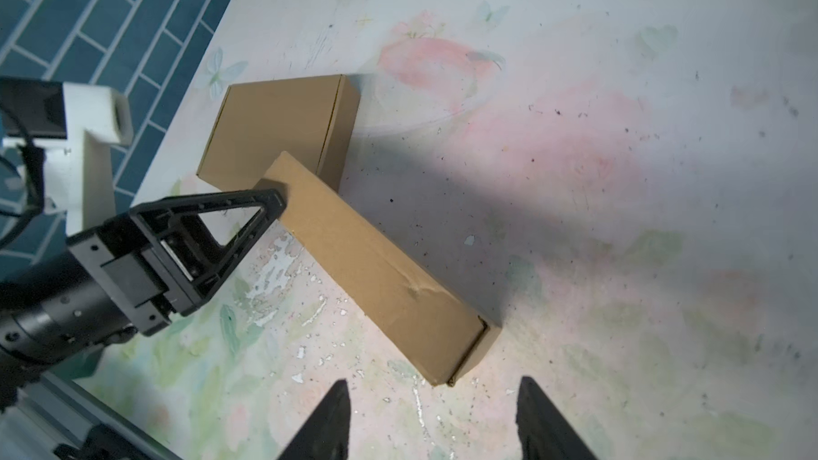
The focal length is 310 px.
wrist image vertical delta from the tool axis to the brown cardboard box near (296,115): up 0.9 inches
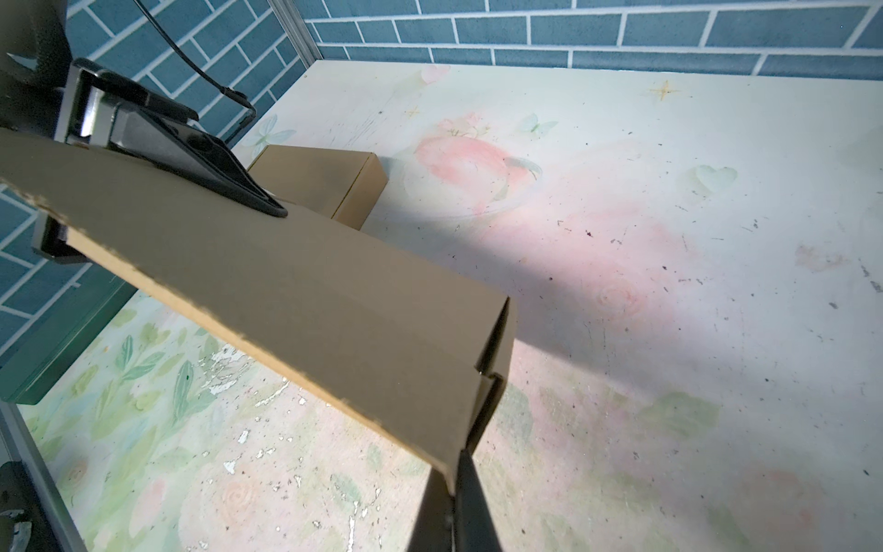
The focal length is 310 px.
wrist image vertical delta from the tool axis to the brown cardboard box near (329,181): up 1.0 inches
